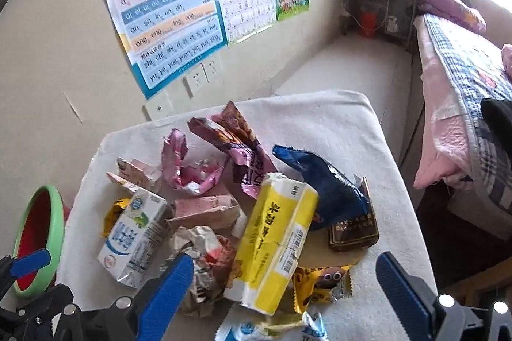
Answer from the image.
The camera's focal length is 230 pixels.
Operator: Sweeping across the picture rightward, which of the blue wrapper at (342, 201) or the poster at (251, 0) gets touched last?
A. the blue wrapper
B. the poster
Robot: A. the blue wrapper
Operator: Would tapping the blue wrapper at (342, 201) from the right move it closer to the middle of the image?
A. yes
B. no
Robot: A. yes
Operator: With only the camera's flash as light, would the yellow wrapper at (271, 244) receive less flash light than the poster at (251, 0)?
A. no
B. yes
Robot: A. no
Operator: Pulled directly away from the camera, would the poster at (251, 0) lead the way ahead of the blue wrapper at (342, 201)?
A. no
B. yes
Robot: B. yes
